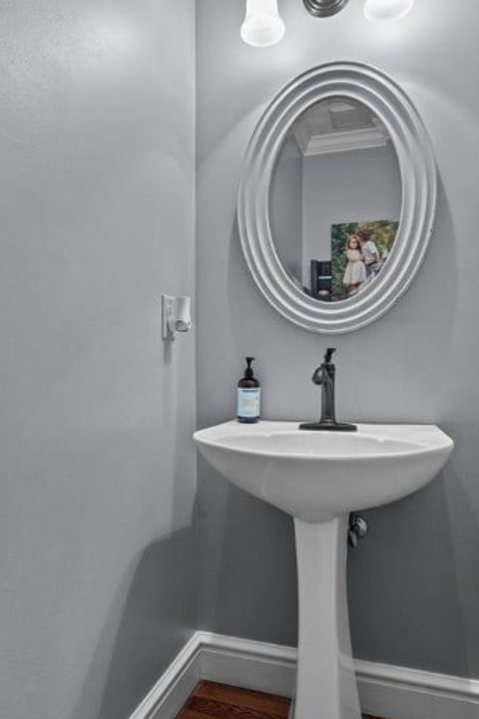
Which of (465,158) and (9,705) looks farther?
(465,158)

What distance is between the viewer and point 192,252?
5.71 ft

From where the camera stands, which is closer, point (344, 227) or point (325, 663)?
point (325, 663)

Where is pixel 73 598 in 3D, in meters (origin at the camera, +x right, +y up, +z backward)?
(-0.32, -0.46, -1.14)

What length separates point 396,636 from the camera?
1.60 m

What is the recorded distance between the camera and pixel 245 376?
1677 millimetres

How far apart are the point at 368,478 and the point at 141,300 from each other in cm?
68

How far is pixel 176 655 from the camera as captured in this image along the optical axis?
1632mm

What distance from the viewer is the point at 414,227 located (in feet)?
4.99

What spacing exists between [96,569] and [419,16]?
161 centimetres

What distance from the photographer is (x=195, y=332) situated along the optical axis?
176cm

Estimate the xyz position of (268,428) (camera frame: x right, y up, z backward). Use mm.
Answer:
(78, -185, -1564)

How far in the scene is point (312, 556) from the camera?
52.5 inches

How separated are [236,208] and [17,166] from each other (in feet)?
2.75

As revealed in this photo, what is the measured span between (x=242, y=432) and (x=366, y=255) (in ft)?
1.96

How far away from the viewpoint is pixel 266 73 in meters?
1.66

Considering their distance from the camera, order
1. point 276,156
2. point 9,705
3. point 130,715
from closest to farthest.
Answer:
1. point 9,705
2. point 130,715
3. point 276,156

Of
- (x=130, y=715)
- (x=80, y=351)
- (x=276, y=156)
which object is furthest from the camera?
(x=276, y=156)

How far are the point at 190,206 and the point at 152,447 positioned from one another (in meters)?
0.74

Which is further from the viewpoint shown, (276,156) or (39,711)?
(276,156)

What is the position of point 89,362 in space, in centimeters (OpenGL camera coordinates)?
(-31, -1, -119)

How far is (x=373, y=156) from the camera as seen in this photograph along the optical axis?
157 cm

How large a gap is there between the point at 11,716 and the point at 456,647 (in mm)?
1115
